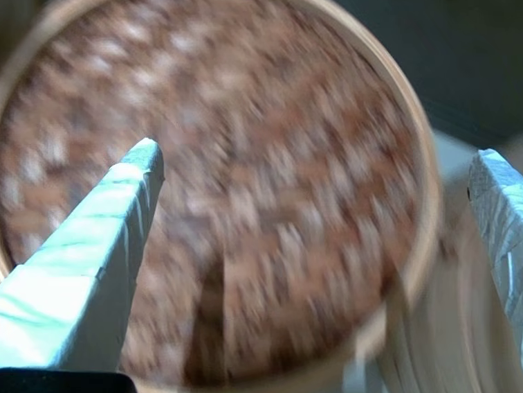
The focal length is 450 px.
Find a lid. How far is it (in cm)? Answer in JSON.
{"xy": [225, 172], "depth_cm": 25.2}
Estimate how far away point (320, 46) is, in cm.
29.0
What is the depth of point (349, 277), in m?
0.256
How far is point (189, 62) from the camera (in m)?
0.264
